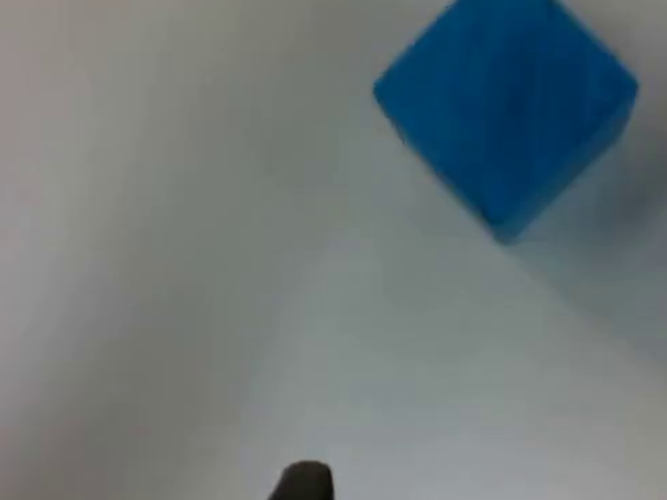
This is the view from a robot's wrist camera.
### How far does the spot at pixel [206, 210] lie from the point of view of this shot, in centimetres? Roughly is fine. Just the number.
28

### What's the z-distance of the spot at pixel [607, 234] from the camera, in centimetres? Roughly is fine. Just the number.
25

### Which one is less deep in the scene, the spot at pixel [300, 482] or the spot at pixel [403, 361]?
spot at pixel [300, 482]

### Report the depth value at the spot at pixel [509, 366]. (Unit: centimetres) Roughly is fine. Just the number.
25

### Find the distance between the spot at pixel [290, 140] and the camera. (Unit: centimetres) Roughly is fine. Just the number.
28

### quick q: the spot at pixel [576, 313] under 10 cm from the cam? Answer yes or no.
No

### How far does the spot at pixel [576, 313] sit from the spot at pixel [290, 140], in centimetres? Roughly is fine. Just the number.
11

